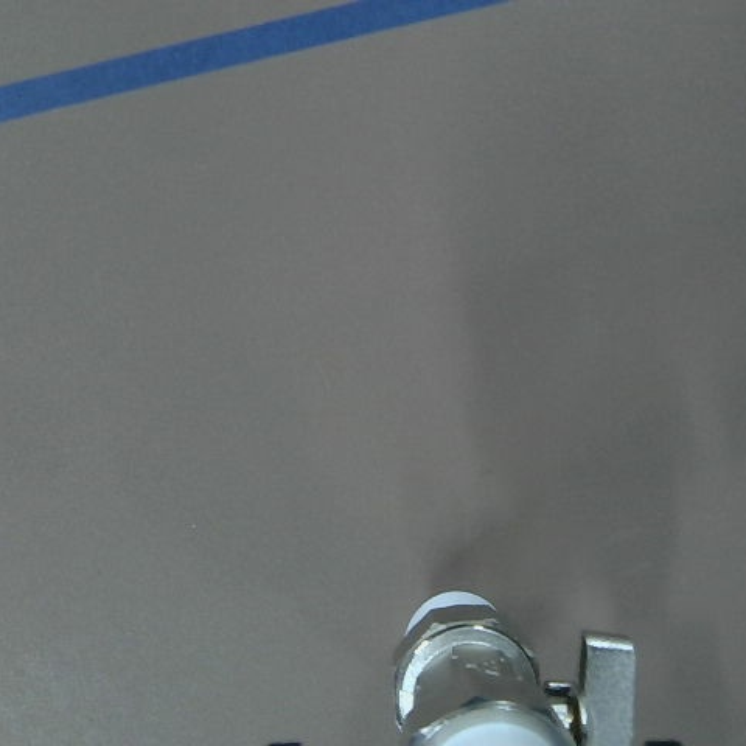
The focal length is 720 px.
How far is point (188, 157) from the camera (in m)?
0.219
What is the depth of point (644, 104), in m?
0.225
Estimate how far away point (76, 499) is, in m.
0.226
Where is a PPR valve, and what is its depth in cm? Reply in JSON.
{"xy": [468, 684], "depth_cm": 17.1}
